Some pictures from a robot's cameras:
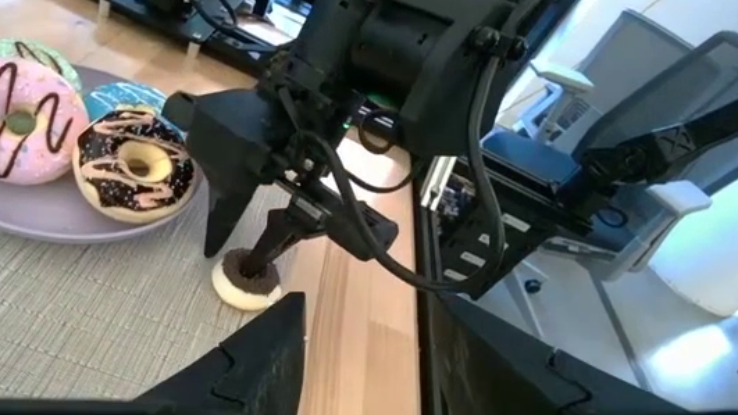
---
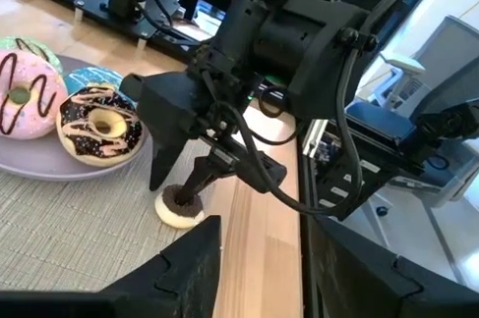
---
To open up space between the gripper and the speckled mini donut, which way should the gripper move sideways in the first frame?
right
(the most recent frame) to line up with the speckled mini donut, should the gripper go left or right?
left
